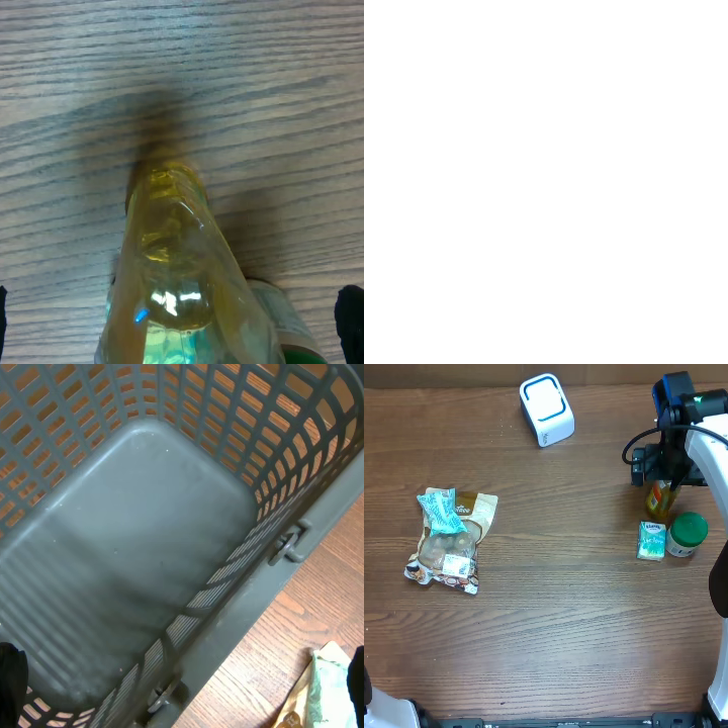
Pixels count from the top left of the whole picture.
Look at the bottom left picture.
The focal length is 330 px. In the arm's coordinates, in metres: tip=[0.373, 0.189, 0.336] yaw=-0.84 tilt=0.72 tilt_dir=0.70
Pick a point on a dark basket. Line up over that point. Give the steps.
Dark basket: pixel (117, 546)
Where the gripper would land: (175, 655)
Offset right in the picture ≈ -0.073 m
Offset up in the picture ≈ 0.123 m
Picture right, in the arm's axes = (cos(yaw), sin(yaw)) = (cos(-0.84), sin(-0.84)) = (0.667, -0.745)
Picture up, in the arm's axes = (-sin(yaw), cos(yaw)) = (0.745, 0.667)
Move = offset right × picture right + offset up × picture up = -0.073 × (0.667, -0.745) + 0.123 × (0.745, 0.667) = (0.043, 0.136) m
Goal = tip + move = (0.373, 0.189) + (0.043, 0.136) = (0.416, 0.325) m
Length of the move = √(0.043² + 0.136²) = 0.143 m
Lined up already (within 0.02 m)? 0.143 ≥ 0.02, so no
